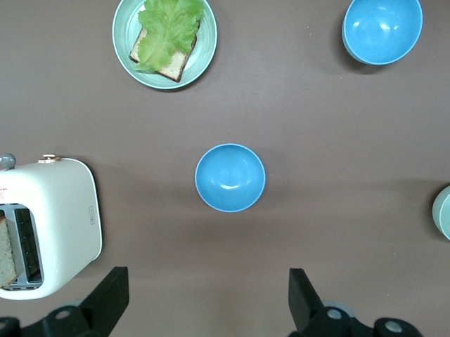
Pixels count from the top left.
Which way should you move, and how far in each direction, so you point directly at the blue bowl located at (230, 173)? 1.6 centimetres right, then 2.3 centimetres up.
How distant is the white toaster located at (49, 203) from the gripper fingertips? Around 38.0 centimetres.
How far forward along the approach axis does the blue bowl located at (230, 173) sit relative to the gripper's fingertips? Around 39.8 centimetres.
